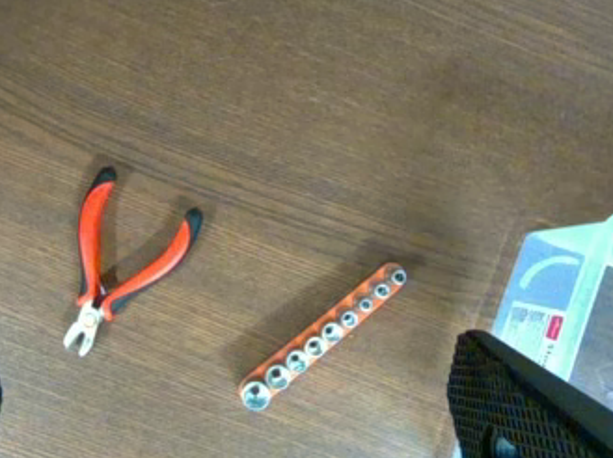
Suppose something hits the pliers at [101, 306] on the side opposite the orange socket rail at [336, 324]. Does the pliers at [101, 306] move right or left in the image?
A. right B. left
A. right

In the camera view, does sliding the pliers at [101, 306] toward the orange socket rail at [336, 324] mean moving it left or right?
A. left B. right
B. right

